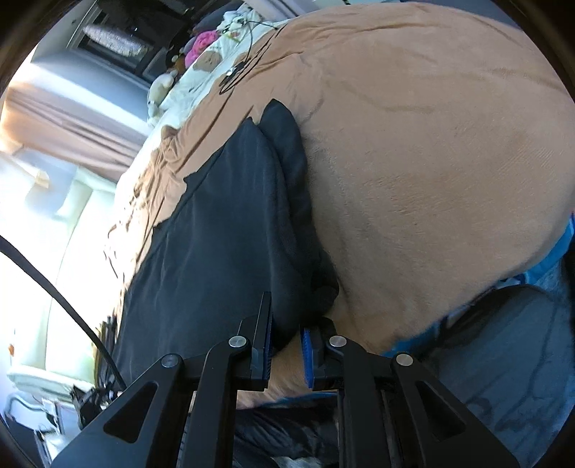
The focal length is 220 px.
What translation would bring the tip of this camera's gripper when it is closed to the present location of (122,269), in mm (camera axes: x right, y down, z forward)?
(-664, 69, 647)

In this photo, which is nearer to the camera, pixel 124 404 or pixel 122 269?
pixel 124 404

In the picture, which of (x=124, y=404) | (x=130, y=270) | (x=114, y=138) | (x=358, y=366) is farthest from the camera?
(x=114, y=138)

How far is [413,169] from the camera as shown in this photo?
157 millimetres

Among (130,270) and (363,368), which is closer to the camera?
(363,368)

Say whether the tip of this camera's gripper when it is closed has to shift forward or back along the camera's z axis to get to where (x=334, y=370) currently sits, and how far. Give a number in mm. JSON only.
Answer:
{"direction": "back", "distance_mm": 59}

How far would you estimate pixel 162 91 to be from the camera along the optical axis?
1.281 metres

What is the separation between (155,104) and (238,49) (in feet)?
2.470

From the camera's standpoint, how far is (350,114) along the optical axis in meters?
0.218

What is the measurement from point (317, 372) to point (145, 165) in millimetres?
1304

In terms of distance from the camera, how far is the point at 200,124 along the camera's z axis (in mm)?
599

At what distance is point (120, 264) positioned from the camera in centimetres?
81.3

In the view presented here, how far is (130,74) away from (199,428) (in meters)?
2.649

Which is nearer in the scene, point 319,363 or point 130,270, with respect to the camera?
point 319,363

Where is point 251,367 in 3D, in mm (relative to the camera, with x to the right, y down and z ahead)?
(-12, 42, 71)

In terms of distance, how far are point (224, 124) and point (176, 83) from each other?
138.4cm

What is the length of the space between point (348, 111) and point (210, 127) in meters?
0.429

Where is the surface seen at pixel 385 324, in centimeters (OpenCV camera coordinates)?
(6.5, 5.3, 13.6)

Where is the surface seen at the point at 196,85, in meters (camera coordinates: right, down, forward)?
(-0.646, -1.126, 1.307)

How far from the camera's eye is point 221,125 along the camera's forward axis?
1.570 feet

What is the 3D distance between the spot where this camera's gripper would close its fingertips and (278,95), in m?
0.365

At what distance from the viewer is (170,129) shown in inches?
32.83

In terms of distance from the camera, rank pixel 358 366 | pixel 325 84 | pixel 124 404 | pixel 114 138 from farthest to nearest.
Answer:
pixel 114 138 > pixel 325 84 > pixel 358 366 > pixel 124 404

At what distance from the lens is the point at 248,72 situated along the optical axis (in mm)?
514

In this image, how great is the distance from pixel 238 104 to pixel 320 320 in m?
0.515

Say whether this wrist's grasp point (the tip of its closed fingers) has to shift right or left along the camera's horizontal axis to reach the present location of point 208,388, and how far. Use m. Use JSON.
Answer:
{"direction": "left", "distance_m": 0.024}

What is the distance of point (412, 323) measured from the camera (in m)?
0.129
